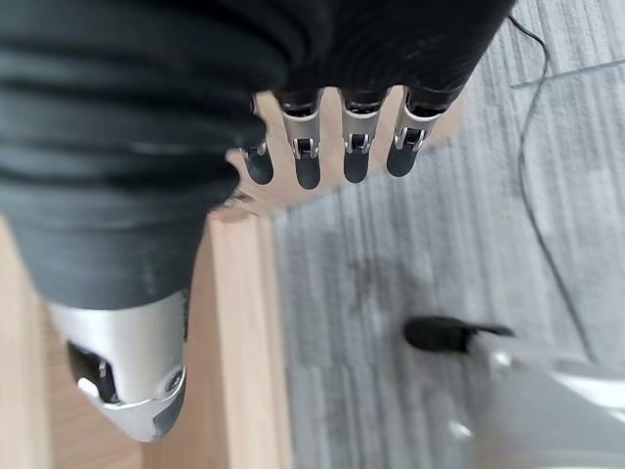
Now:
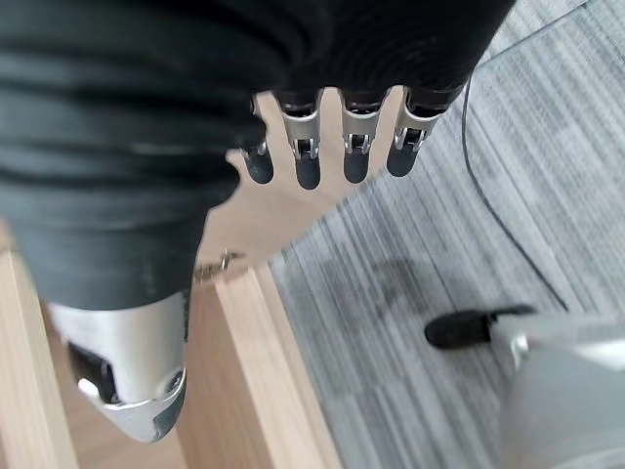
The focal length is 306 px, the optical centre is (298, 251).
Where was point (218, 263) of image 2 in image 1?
hidden
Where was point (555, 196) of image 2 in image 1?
[568, 231]
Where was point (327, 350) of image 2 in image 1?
[305, 320]
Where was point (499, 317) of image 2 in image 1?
[480, 332]
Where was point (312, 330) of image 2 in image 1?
[296, 298]
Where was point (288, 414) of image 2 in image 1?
[252, 370]
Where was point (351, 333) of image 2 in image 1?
[332, 310]
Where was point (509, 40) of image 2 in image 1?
[575, 64]
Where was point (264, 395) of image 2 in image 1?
[233, 346]
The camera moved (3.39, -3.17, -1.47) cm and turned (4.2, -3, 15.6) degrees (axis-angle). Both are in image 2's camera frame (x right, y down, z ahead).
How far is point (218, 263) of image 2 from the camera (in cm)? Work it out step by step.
Same point in image 1: hidden, so can't triangulate
Depth ~ 59.4 cm
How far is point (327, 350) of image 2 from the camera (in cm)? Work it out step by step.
Same point in image 1: (305, 320)
Lens distortion: small
Corrected for the turn = (305, 320) rotated by (-4.2, 3, -15.6) degrees = (343, 337)
Parallax in x = 343 - 327 = 16 px
Pixels from centre = 343 - 298 = 45 px
Depth = (focal length * move right - pixels from centre * move ahead) / parallax = (306 * 3.39 - 45 * (-1.47)) / 16 = (1037.34 - (-66.15)) / 16 = 1103.49 / 16 = 69.0 cm
